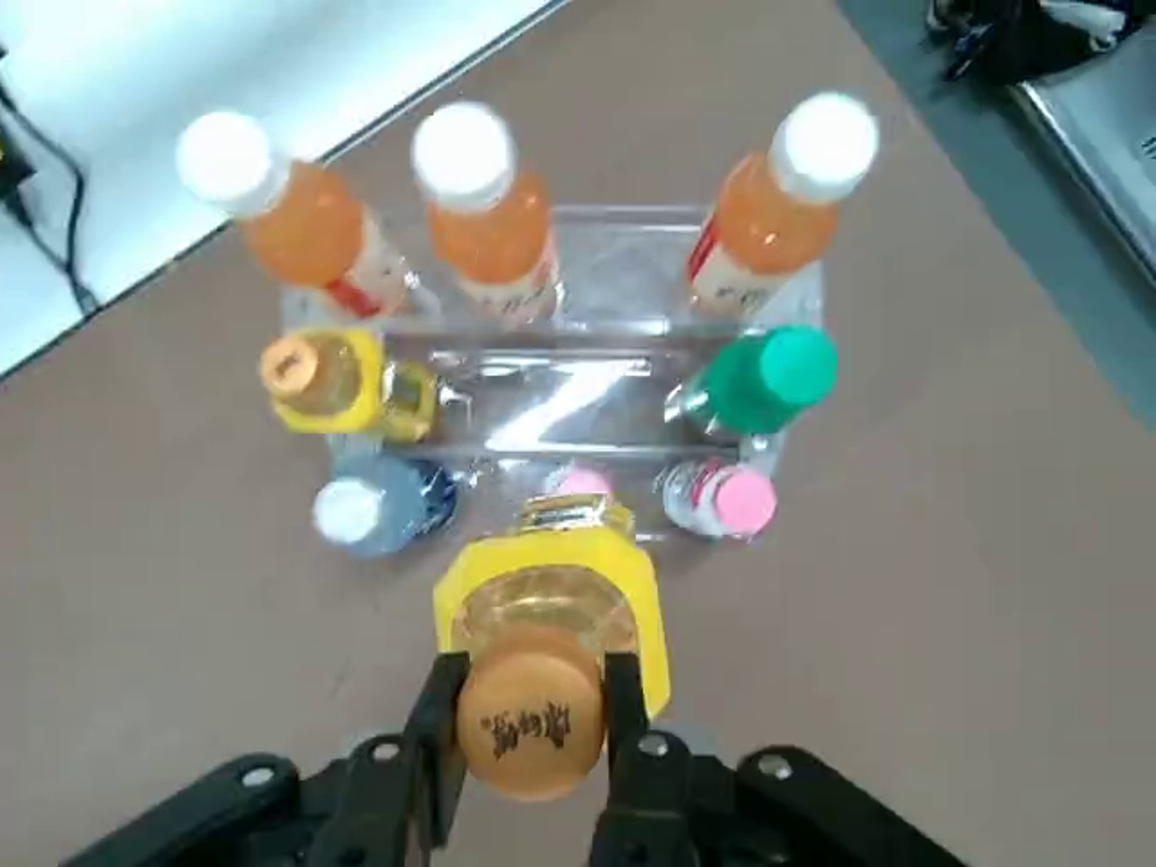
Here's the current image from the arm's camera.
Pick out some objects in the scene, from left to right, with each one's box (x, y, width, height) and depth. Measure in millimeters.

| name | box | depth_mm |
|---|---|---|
| black cable | [0, 85, 101, 233] | 667 |
| orange juice bottle | [177, 112, 238, 206] | 338 |
| blue bottle | [312, 453, 145, 105] | 437 |
| orange juice bottle | [412, 101, 148, 222] | 308 |
| pink cap bottle | [544, 464, 68, 31] | 488 |
| orange juice bottle | [688, 92, 192, 224] | 327 |
| green cap bottle | [694, 325, 144, 110] | 372 |

